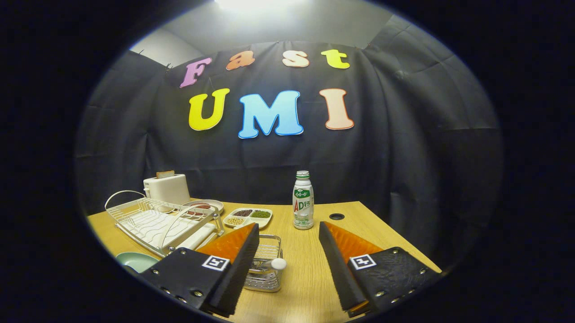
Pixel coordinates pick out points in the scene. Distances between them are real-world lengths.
Q: Measure how far the point at x=328, y=88 and the point at x=258, y=217 are from each other.
A: roughly 83.3 centimetres
Q: I'm wondering how far the point at x=249, y=257 is from the point at x=316, y=172.
A: roughly 66.8 centimetres
Q: i need the depth for the point at x=200, y=156
A: roughly 74.1 centimetres
Q: The point at x=316, y=172 or the point at x=258, y=217, which one's closer?
A: the point at x=258, y=217
Q: distance from the point at x=254, y=192 to the point at x=203, y=107?
A: roughly 67.9 centimetres
